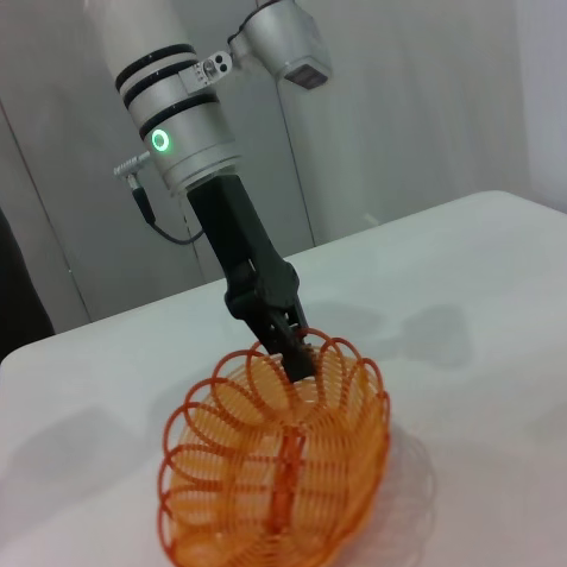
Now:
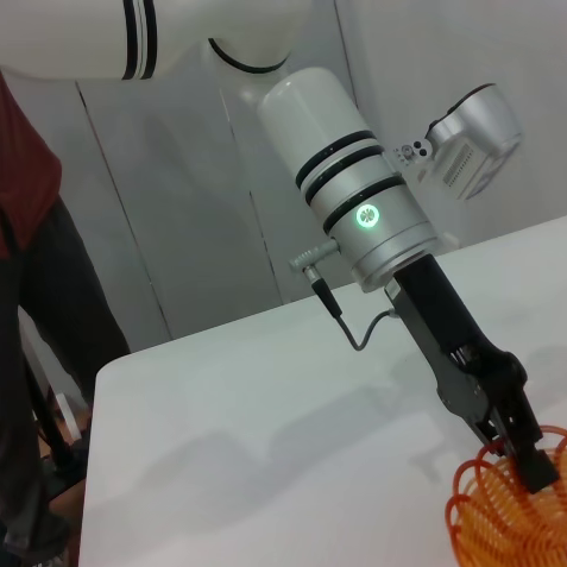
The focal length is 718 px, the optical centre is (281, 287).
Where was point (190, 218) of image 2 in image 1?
[109, 202]
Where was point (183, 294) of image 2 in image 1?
[104, 280]
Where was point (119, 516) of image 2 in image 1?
[22, 503]
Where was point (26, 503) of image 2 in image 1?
out of view
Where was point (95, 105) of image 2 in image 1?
[4, 85]
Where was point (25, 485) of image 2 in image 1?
out of view
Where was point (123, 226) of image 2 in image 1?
[38, 212]
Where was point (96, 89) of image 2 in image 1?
[5, 69]
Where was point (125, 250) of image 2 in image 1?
[41, 236]
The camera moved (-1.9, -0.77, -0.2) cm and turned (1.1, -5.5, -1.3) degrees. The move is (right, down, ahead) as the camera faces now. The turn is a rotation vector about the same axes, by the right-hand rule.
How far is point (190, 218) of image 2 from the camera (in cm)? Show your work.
Same point in image 1: (109, 202)
Lens distortion: small
Without the rotation = (109, 202) rotated by (-1.1, 5.5, 1.3) degrees = (182, 214)
Shift in x = 182 - 190 = -8 px, too small to triangulate
Estimated depth ≈ 211.9 cm
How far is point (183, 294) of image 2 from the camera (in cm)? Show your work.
Same point in image 1: (104, 280)
Lens distortion: small
Without the rotation = (104, 280) rotated by (-1.1, 5.5, 1.3) degrees = (176, 291)
Shift in x = 176 - 183 = -7 px, too small to triangulate
Estimated depth ≈ 221.8 cm
